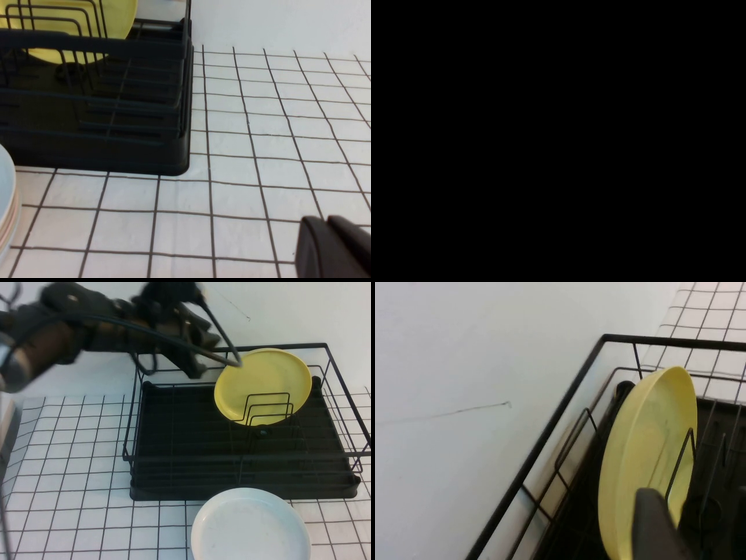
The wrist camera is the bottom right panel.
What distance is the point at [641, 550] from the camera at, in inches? about 3.2in
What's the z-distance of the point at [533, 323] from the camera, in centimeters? about 34.6cm
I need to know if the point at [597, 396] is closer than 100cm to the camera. yes
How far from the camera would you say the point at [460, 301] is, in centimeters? about 26.5cm
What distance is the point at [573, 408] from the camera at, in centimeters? about 46.0cm
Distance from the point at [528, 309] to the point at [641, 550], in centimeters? about 29.3cm
